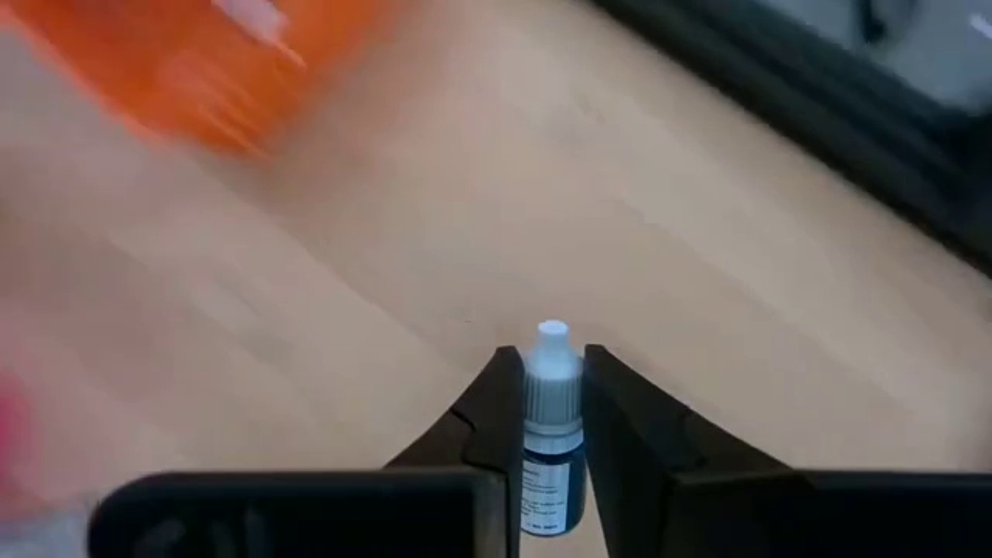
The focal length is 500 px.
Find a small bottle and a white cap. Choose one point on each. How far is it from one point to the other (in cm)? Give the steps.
Small bottle: pixel (552, 506), depth ≈ 10.2 cm
White cap: pixel (552, 378), depth ≈ 9.7 cm
Gap in the image plane ≈ 2.7 cm
Depth gap = 10.2 - 9.7 = 0.5 cm
Distance = sqrt(gap in the image plane^2 + depth gap^2) = sqrt(2.7^2 + 0.5^2) = 2.7 cm
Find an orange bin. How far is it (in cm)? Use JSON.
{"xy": [197, 61], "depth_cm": 21.3}
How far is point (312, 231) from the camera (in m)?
0.209
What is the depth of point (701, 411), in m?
0.196
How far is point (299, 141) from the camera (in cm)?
21.4
